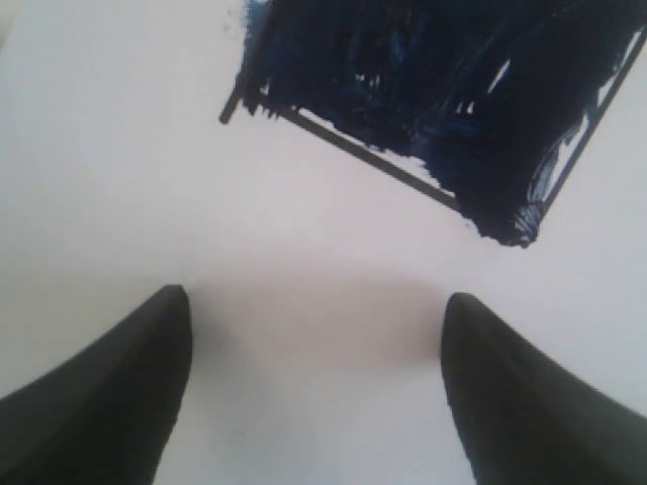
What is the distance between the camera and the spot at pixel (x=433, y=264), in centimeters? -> 12.9
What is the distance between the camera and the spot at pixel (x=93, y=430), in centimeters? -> 7.1
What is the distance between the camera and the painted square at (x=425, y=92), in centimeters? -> 12.2
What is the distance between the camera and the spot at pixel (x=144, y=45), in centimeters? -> 12.4
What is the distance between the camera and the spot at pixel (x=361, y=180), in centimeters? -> 12.8
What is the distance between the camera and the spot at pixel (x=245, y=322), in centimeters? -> 12.8
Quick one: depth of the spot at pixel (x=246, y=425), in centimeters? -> 12.9
